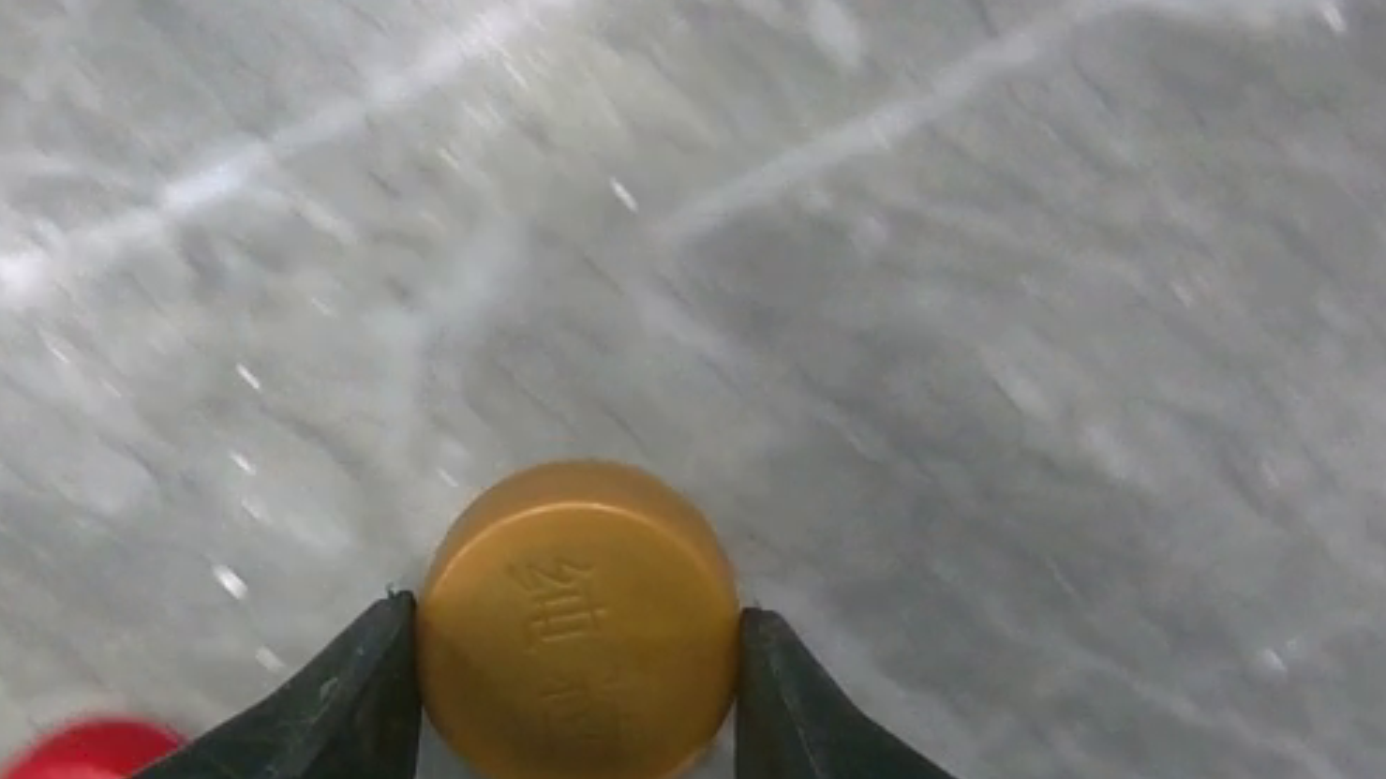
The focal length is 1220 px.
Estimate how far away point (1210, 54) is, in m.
0.141
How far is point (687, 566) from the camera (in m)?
0.135
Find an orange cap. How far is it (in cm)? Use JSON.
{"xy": [580, 614], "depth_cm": 13.6}
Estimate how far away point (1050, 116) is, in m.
0.142
